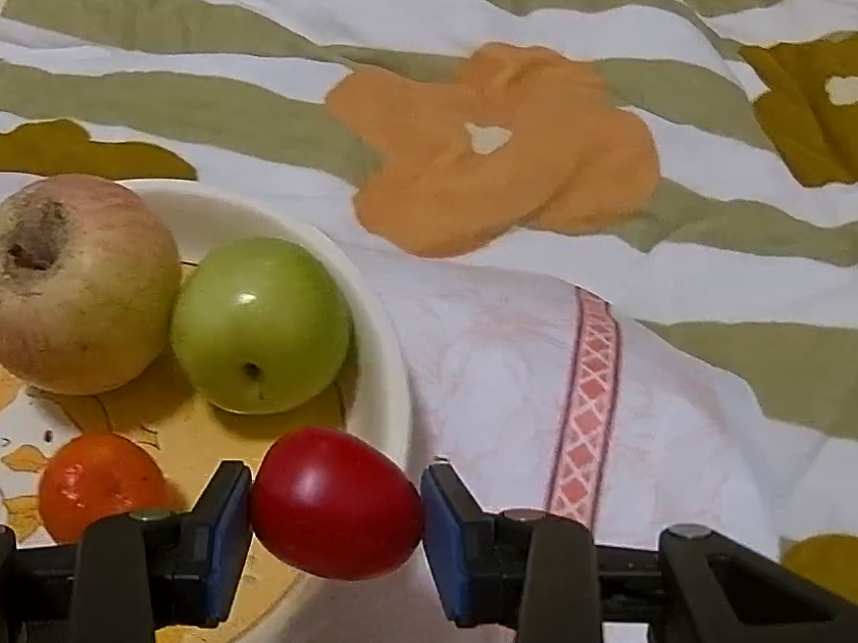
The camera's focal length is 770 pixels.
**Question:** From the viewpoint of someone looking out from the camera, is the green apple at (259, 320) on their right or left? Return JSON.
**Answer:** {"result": "left"}

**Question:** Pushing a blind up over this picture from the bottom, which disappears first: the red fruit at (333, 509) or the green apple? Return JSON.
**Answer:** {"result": "the red fruit"}

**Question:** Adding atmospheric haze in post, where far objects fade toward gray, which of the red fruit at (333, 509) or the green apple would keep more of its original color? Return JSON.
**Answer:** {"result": "the red fruit"}

